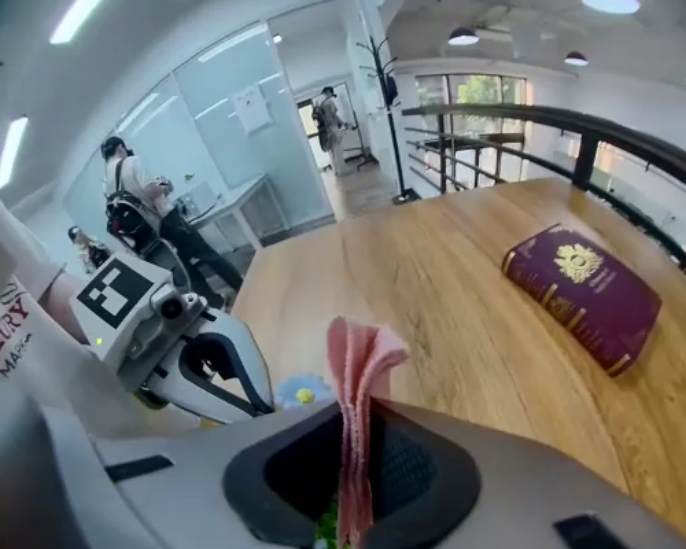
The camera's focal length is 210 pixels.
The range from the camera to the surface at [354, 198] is 2.744 m.
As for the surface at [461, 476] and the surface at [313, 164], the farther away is the surface at [313, 164].
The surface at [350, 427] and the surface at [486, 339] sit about 0.221 m from each other.
